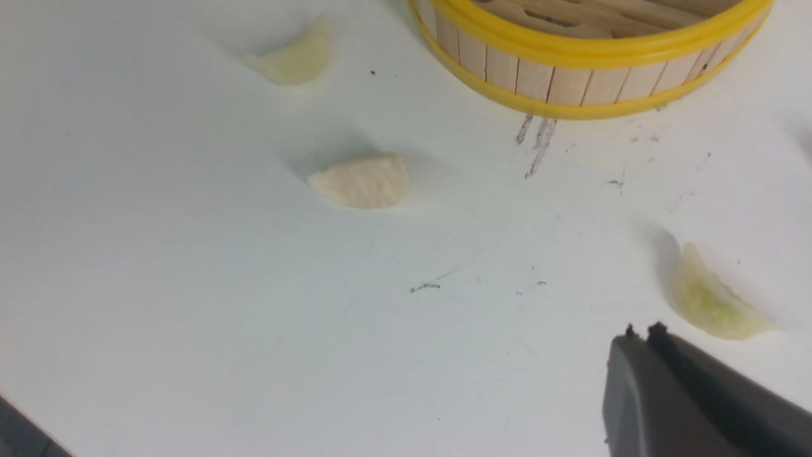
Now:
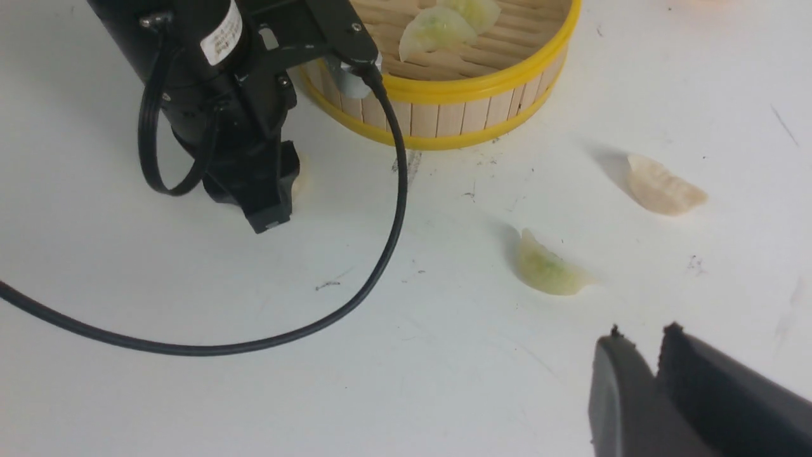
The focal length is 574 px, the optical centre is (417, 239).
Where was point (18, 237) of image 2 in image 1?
[94, 193]
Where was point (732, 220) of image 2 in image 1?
out of view
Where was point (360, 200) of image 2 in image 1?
[473, 181]
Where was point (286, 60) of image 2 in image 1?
moved
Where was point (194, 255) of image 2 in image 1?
[276, 234]
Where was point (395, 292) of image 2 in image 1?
[506, 307]
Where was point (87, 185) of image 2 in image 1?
[165, 137]
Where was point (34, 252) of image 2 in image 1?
[110, 213]
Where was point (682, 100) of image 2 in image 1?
out of view
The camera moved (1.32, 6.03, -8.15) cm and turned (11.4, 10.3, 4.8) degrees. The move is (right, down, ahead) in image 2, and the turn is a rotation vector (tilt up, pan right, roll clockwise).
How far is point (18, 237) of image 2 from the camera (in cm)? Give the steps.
Same point in image 1: (94, 193)
Lens distortion: small
With the camera's turn undone = (94, 193) rotated by (-11.4, -10.3, -4.8) degrees = (-61, 345)
Disparity in y = 345 − 237 = 108 px
Pixels from centre = 345 − 239 = 106 px
Depth = (focal length × move down − pixels from centre × move ahead) / disparity = (574 × 6.03 − 106 × (-8.15)) / 108 = (3461.22 − (-863.9)) / 108 = 4325.12 / 108 = 40.0 cm
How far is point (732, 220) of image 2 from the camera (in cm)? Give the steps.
Same point in image 1: out of view, so can't triangulate
Depth ≈ 40.7 cm
